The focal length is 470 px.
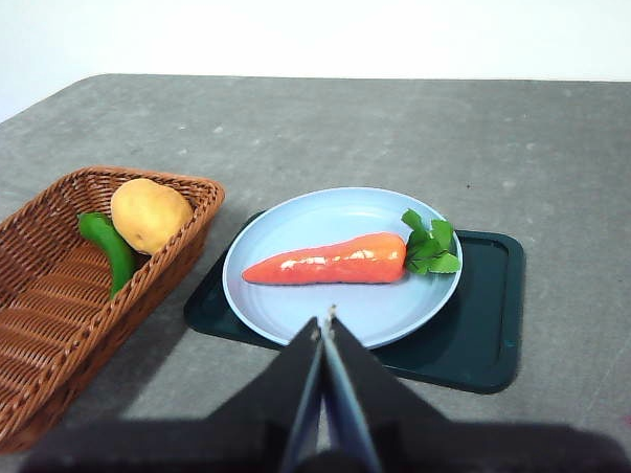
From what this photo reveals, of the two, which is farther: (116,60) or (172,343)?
(116,60)

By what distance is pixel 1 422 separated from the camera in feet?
0.908

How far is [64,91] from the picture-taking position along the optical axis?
90.5 cm

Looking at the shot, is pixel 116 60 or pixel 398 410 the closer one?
pixel 398 410

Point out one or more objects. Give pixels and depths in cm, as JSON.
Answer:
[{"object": "pale blue round plate", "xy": [295, 303], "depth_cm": 38.9}, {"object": "black rectangular tray", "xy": [482, 323], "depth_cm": 35.3}, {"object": "glossy red-orange tapered toy carrot", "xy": [331, 258], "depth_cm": 38.2}]

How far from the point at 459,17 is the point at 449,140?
208 mm

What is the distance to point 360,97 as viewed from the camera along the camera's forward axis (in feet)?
2.340

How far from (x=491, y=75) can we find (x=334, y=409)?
698 millimetres

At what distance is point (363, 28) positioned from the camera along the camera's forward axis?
71.7cm

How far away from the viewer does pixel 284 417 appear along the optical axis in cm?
7.9

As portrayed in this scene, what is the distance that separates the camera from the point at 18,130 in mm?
785

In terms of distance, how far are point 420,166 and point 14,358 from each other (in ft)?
1.422

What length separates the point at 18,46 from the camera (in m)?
0.982

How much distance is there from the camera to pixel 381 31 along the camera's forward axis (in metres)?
0.711

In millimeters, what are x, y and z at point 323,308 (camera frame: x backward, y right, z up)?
(-382, 7, -58)

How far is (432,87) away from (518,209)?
318 millimetres

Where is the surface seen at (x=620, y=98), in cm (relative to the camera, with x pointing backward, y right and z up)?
(-60.2, 39.1, 17.7)

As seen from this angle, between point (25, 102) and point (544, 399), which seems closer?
point (544, 399)
